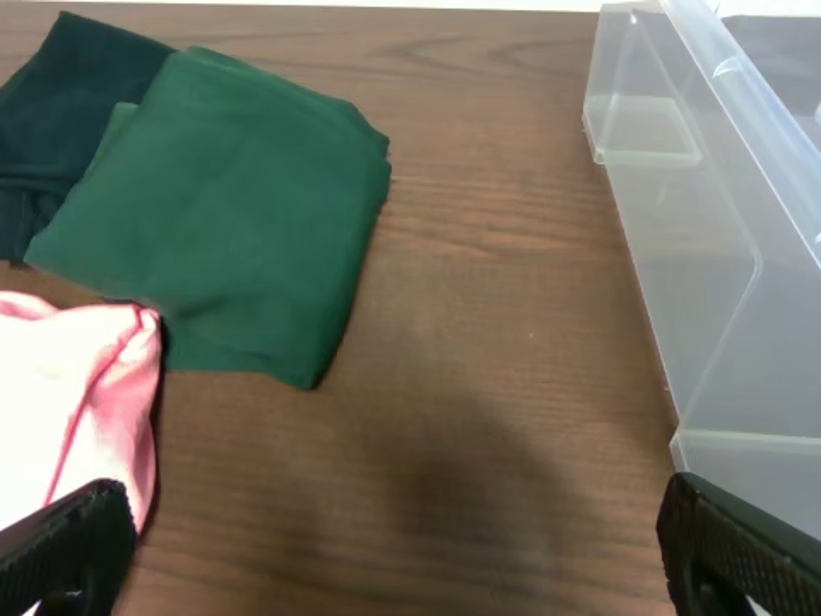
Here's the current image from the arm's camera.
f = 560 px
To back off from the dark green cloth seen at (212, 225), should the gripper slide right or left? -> right
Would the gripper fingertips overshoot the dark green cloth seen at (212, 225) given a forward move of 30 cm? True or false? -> true
